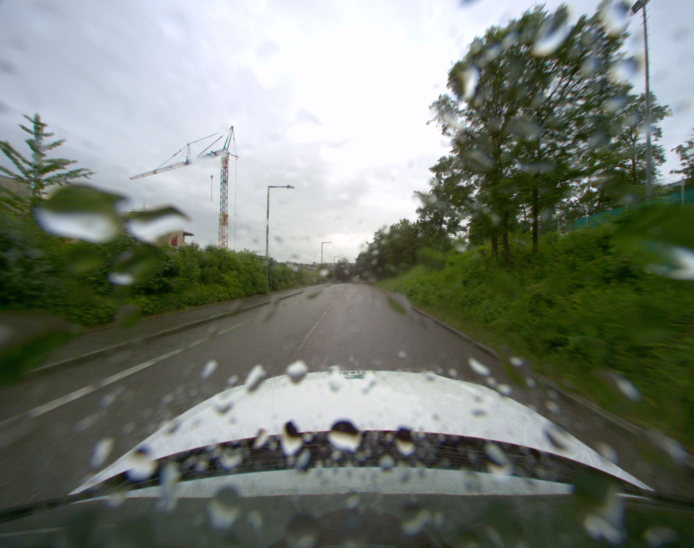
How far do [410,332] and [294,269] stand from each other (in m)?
26.7

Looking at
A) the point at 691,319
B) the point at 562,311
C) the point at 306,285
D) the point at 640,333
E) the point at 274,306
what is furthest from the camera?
the point at 306,285

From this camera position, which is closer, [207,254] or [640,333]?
[640,333]

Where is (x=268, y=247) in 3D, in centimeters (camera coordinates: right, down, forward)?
(-631, -186, 1965)

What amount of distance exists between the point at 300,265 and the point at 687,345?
36.6 metres

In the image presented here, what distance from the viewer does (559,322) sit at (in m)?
4.22

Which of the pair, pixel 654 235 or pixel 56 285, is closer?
pixel 654 235

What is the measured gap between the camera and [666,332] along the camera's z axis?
2.95 m

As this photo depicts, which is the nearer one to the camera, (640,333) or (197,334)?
(640,333)

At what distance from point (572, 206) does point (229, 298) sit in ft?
109

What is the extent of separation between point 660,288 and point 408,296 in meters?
10.9

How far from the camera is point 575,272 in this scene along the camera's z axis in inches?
230

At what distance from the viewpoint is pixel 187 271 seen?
37.3 feet

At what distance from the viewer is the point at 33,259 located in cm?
564

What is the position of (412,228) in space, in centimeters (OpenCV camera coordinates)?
(759, -546, 3257)

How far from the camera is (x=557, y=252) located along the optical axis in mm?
7863

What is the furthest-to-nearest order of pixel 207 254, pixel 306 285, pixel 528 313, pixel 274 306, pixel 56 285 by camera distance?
pixel 306 285, pixel 207 254, pixel 274 306, pixel 56 285, pixel 528 313

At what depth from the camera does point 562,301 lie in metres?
4.04

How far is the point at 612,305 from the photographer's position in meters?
3.51

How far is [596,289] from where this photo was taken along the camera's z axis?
453 cm

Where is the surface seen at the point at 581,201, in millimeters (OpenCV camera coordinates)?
(23728, -7217, 26855)

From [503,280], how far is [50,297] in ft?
38.7

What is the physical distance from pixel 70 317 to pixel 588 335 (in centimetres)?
1054
